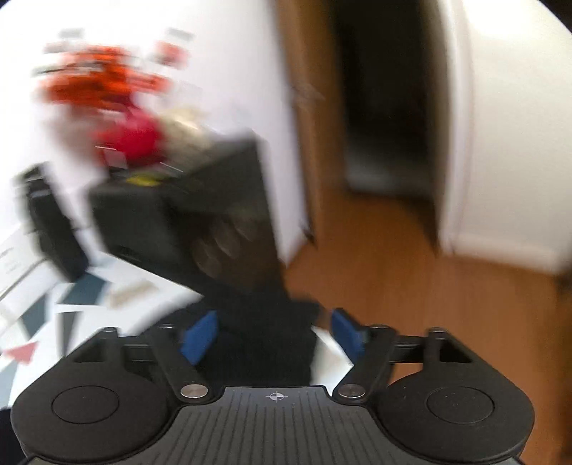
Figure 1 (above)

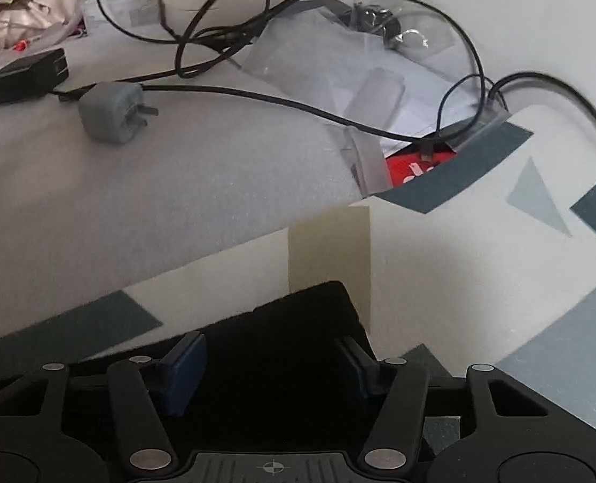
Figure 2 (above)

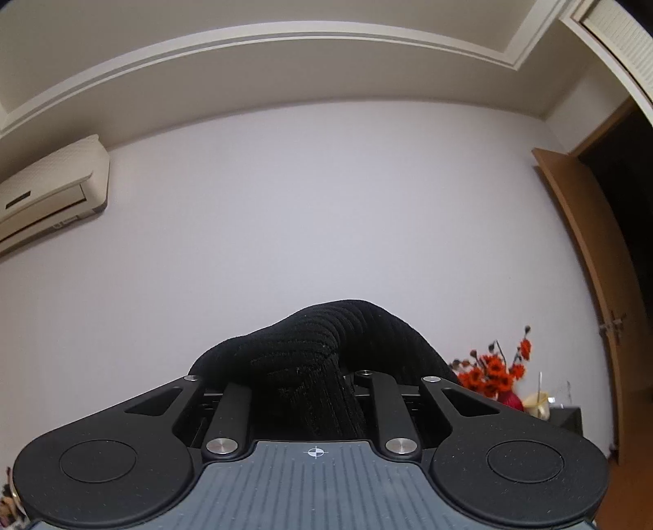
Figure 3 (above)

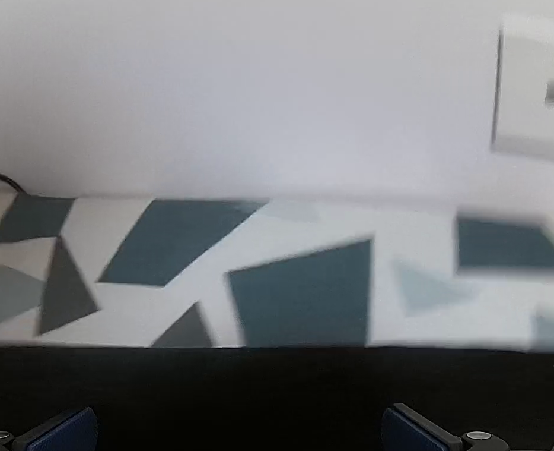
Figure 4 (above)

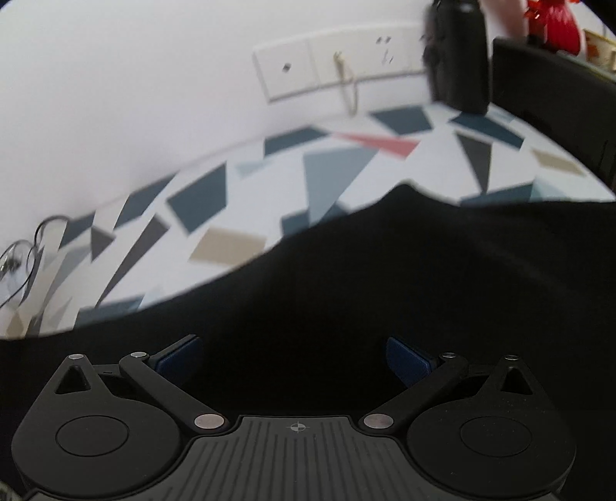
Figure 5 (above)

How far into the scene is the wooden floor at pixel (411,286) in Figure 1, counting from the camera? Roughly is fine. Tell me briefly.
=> Depth: 120 cm.
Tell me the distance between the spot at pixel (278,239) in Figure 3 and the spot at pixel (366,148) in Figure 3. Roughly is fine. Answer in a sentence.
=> It comes to 63 cm.
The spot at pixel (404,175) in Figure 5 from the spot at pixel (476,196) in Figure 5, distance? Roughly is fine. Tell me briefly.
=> 8 cm
